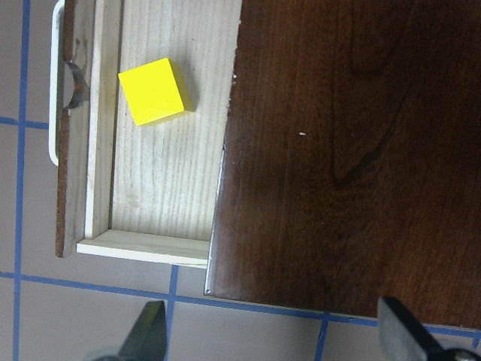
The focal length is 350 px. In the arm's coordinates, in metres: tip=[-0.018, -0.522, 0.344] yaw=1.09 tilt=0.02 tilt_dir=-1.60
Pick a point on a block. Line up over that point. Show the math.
Block: at (154, 88)
Where the gripper would land: (260, 229)
Gap right in the picture ~ -0.095 m
Gap up in the picture ~ 0.125 m
Picture right, in the arm's axes = (cos(yaw), sin(yaw)) = (cos(1.09), sin(1.09)) = (0.462, 0.887)
Picture up, in the arm's axes = (-sin(yaw), cos(yaw)) = (-0.887, 0.462)
Move = gap right * picture right + gap up * picture up = -0.095 * (0.462, 0.887) + 0.125 * (-0.887, 0.462) = (-0.155, -0.027) m
Goal = tip + move = (-0.018, -0.522) + (-0.155, -0.027) = (-0.173, -0.549) m
Distance to move = sqrt((-0.155)**2 + (-0.027)**2) = 0.157 m
Lined up before moving (within 0.02 m)? 0.157 >= 0.02, so no
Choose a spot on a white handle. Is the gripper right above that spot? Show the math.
White handle: at (55, 56)
Where the gripper would land: (260, 229)
Gap right in the picture ~ -0.196 m
Gap up in the picture ~ 0.161 m
Picture right, in the arm's axes = (cos(yaw), sin(yaw)) = (cos(1.09), sin(1.09)) = (0.462, 0.887)
Picture up, in the arm's axes = (-sin(yaw), cos(yaw)) = (-0.887, 0.462)
Move = gap right * picture right + gap up * picture up = -0.196 * (0.462, 0.887) + 0.161 * (-0.887, 0.462) = (-0.233, -0.099) m
Goal = tip + move = (-0.018, -0.522) + (-0.233, -0.099) = (-0.251, -0.621) m
Distance to move = sqrt((-0.233)**2 + (-0.099)**2) = 0.253 m
Lined up (within 0.02 m)? 0.253 >= 0.02, so no
